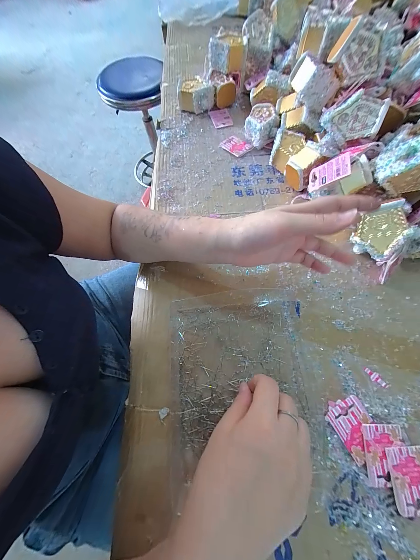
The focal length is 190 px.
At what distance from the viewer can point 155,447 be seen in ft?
0.775

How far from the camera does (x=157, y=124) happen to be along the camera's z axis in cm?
49.3

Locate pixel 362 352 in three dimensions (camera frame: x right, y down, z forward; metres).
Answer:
(0.211, 0.100, 0.263)

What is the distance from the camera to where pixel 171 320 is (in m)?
0.284

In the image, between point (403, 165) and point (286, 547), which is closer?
point (286, 547)

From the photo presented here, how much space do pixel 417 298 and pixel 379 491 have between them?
0.831 ft

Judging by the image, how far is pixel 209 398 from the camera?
24.6 cm

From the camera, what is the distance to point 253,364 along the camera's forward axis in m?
0.259

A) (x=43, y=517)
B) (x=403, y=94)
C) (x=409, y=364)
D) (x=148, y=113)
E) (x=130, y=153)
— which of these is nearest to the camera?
(x=409, y=364)

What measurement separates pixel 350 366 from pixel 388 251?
0.571 ft

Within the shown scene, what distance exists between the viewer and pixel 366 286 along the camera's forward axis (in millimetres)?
298

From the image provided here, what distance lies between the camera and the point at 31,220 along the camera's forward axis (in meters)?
0.192

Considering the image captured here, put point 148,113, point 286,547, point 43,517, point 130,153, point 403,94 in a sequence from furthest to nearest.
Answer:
point 130,153 → point 148,113 → point 403,94 → point 43,517 → point 286,547

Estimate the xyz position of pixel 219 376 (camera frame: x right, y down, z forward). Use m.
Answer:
(0.012, 0.130, 0.255)

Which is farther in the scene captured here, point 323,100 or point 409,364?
point 323,100

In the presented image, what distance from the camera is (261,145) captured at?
422 millimetres

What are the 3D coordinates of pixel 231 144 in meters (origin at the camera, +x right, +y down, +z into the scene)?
(0.049, -0.311, 0.437)

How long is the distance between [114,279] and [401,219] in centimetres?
53.3

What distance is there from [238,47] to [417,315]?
61.8 cm

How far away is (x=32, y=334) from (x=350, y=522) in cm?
37.9

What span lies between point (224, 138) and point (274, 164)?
0.481 ft

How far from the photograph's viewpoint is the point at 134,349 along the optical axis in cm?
28.8
